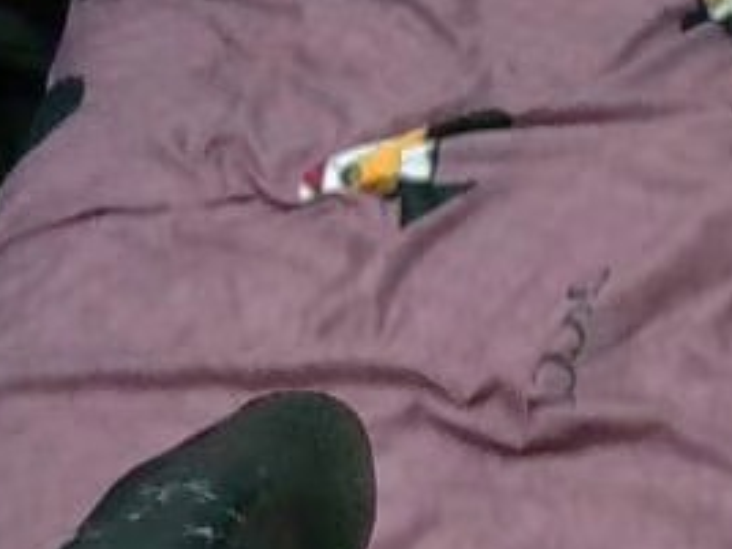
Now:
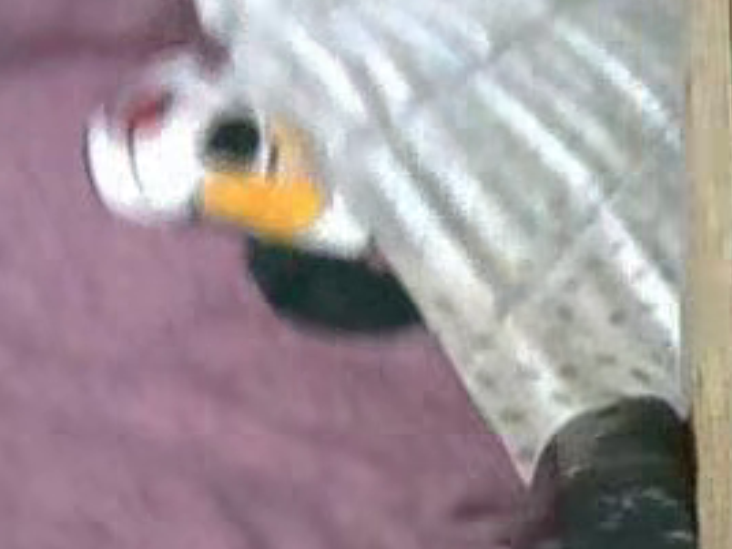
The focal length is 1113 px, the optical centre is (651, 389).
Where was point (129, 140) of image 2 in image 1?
out of view
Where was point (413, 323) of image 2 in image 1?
out of view
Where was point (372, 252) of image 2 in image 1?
out of view
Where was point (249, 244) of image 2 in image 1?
out of view
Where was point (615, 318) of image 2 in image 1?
out of view
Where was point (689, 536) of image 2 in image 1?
moved
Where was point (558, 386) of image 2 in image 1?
out of view
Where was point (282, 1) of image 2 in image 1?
out of view
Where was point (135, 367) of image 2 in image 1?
out of view
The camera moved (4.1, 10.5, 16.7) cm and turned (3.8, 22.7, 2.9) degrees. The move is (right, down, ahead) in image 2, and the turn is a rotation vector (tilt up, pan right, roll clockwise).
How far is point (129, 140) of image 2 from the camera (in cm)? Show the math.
Same point in image 1: out of view, so can't triangulate
Estimated depth ≈ 34.8 cm
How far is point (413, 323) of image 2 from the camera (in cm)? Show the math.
Same point in image 1: out of view, so can't triangulate
Estimated depth ≈ 32.7 cm
